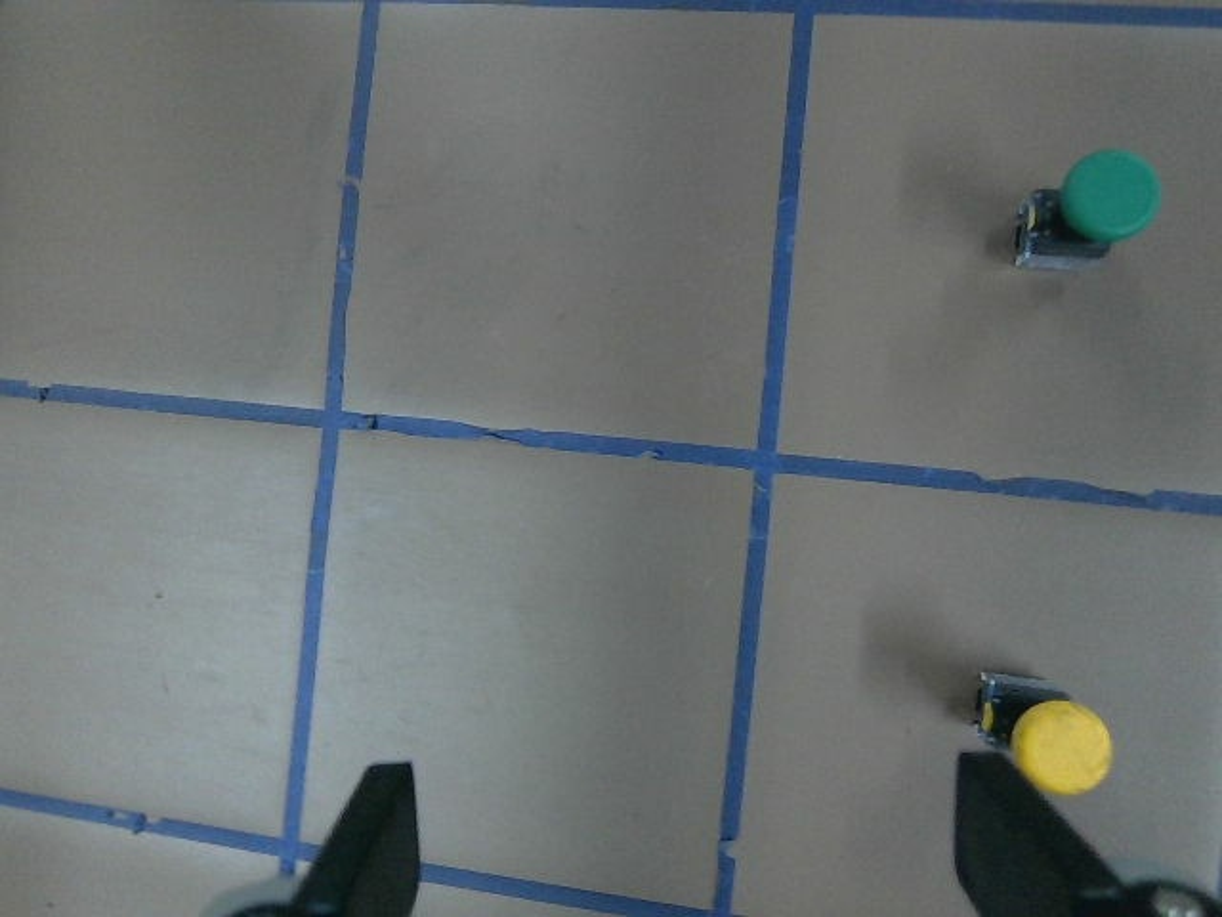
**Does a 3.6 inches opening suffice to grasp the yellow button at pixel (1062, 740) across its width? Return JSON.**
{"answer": true}

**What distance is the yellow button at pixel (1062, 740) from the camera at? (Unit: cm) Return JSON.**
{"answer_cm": 36.9}

